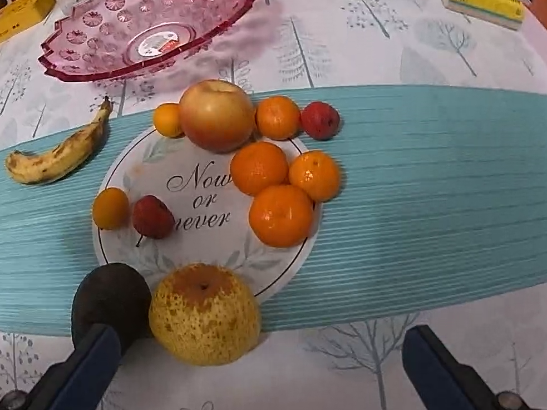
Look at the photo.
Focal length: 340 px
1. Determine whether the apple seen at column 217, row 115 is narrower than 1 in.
No.
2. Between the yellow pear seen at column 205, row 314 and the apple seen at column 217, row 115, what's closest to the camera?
yellow pear
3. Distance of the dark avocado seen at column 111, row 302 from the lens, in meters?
0.205
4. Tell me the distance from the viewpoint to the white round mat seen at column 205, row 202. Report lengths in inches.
11.1
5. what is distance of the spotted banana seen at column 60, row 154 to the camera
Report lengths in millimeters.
285
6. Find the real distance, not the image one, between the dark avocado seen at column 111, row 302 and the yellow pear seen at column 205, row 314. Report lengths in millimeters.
69
